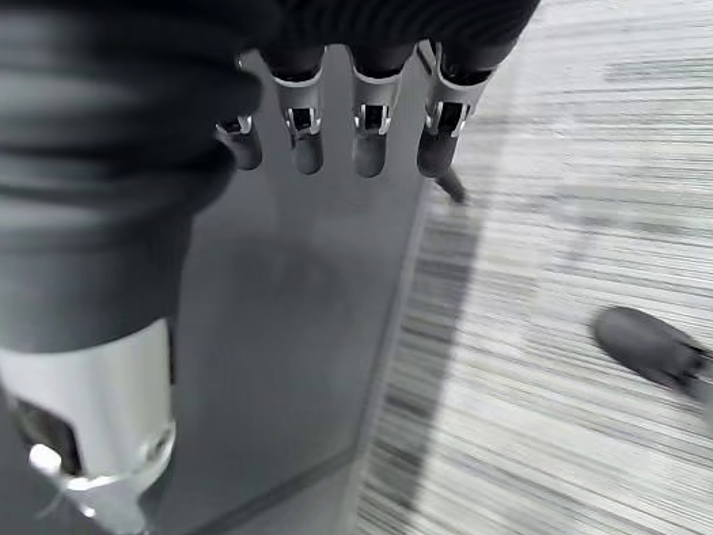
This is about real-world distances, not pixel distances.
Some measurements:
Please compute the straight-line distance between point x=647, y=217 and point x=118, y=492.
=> About 63.8 centimetres.
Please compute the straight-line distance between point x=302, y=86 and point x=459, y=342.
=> About 55.7 centimetres.
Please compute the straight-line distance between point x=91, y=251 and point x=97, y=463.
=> About 4.0 centimetres.
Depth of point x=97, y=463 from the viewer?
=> About 7.3 centimetres.
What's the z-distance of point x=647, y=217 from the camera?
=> About 55.8 centimetres.
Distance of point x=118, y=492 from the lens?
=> About 7.8 centimetres.
